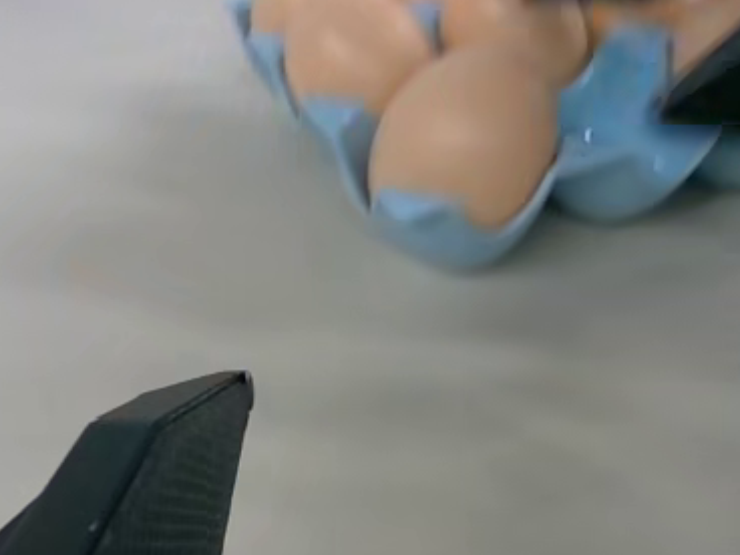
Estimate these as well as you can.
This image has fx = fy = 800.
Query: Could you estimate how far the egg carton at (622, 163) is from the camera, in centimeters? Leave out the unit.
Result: 18.6
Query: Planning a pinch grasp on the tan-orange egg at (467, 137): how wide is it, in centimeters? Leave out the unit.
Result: 4.1
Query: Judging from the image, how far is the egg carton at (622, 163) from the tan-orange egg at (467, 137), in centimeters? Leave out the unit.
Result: 3.7
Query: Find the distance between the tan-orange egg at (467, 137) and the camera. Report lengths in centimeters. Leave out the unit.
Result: 17.8
